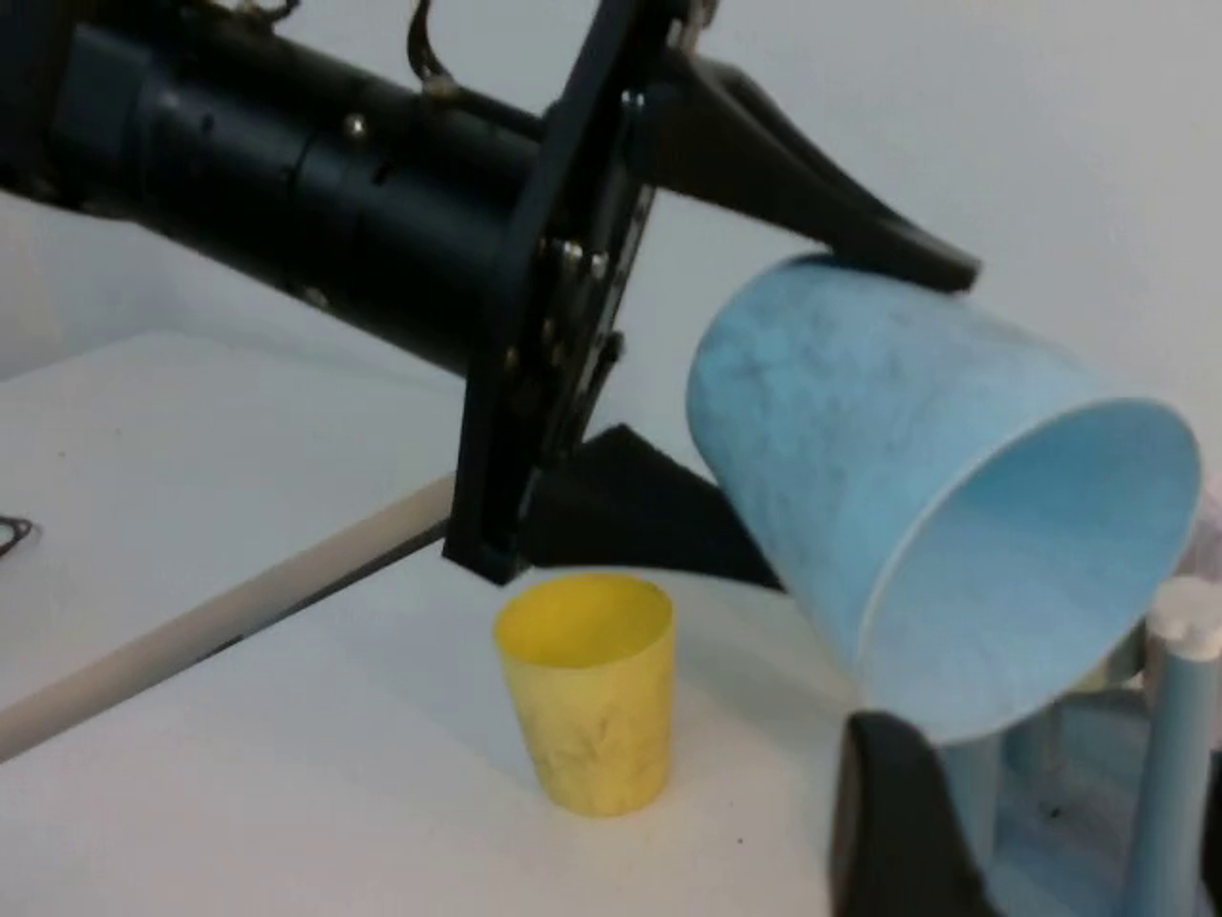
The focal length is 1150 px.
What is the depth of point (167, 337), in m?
1.25
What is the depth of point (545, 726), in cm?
48.8
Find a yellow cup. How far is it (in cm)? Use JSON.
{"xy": [583, 640], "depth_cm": 52.8}
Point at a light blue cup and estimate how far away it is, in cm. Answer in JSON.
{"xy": [913, 453], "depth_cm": 19.6}
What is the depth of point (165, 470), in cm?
92.9
